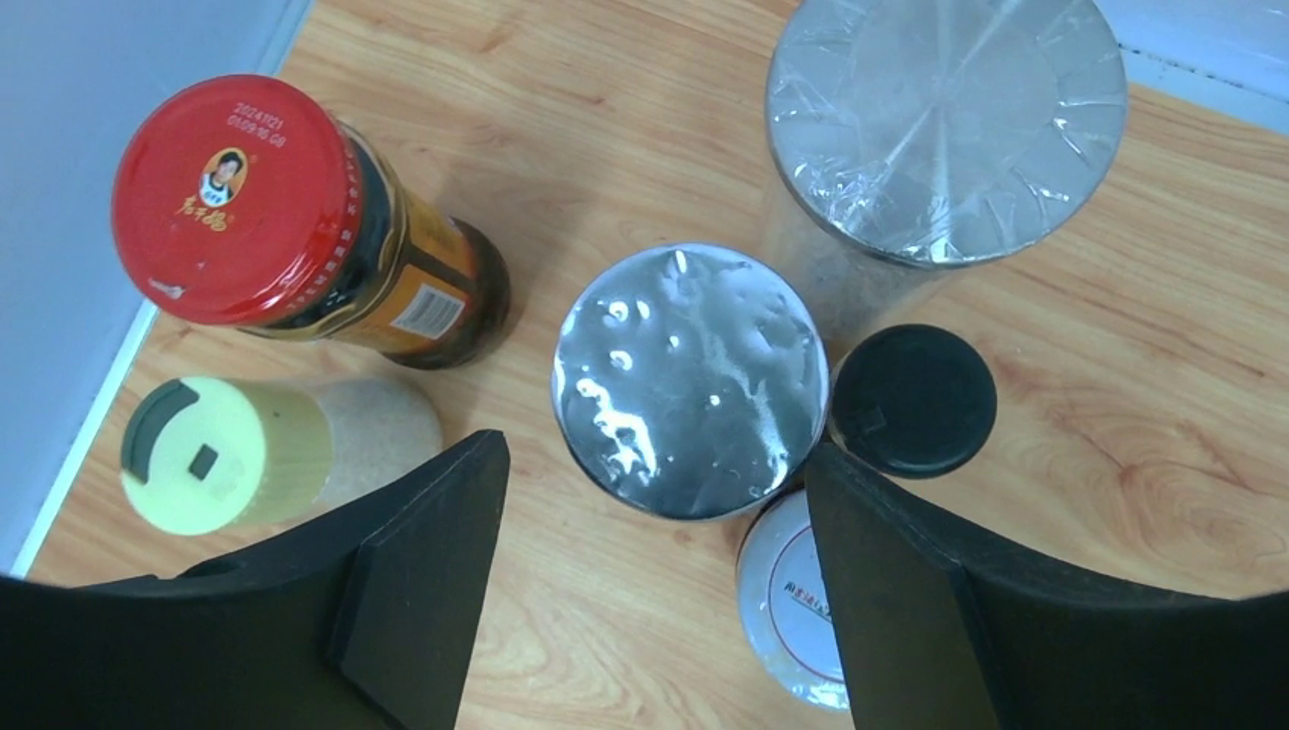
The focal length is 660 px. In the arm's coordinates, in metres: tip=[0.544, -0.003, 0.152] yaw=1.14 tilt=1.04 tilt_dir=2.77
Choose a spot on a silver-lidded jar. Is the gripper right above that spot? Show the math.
Silver-lidded jar: at (690, 361)
Going straight down, the gripper lands at: (653, 453)
Error right in the image: about 0.010 m
Error up in the image: about 0.016 m
Image right, in the arm's axes = (cos(yaw), sin(yaw)) = (cos(1.14), sin(1.14)) = (0.418, 0.909)
Image up, in the arm's axes = (-sin(yaw), cos(yaw)) = (-0.909, 0.418)
Move = error right * image right + error up * image up = 0.010 * (0.418, 0.909) + 0.016 * (-0.909, 0.418) = (-0.010, 0.016) m
New position = tip + move = (0.544, -0.003) + (-0.010, 0.016) = (0.534, 0.013) m
Length of the move = sqrt((-0.010)^2 + 0.016^2) = 0.019 m
Lined up (within 0.02 m)? 0.019 < 0.02, so yes
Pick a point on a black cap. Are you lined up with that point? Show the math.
Black cap: at (915, 394)
Going straight down, the gripper lands at: (653, 453)
Error right in the image: about 0.066 m
Error up in the image: about 0.017 m
Image right, in the arm's axes = (cos(yaw), sin(yaw)) = (cos(1.14), sin(1.14)) = (0.418, 0.909)
Image up, in the arm's axes = (-sin(yaw), cos(yaw)) = (-0.909, 0.418)
Move = error right * image right + error up * image up = 0.066 * (0.418, 0.909) + 0.017 * (-0.909, 0.418) = (0.012, 0.067) m
New position = tip + move = (0.544, -0.003) + (0.012, 0.067) = (0.556, 0.064) m
Length of the move = sqrt(0.012^2 + 0.067^2) = 0.068 m
Lined up (within 0.02 m)? 0.068 >= 0.02, so no
